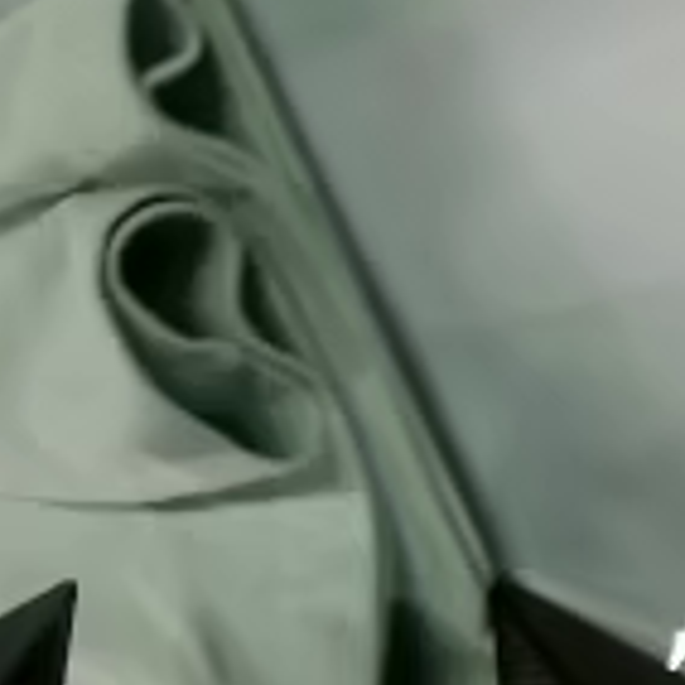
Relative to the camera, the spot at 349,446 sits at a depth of 17.8 cm.
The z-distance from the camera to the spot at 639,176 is 13.5 cm.
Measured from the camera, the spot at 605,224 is 14.0 cm away.
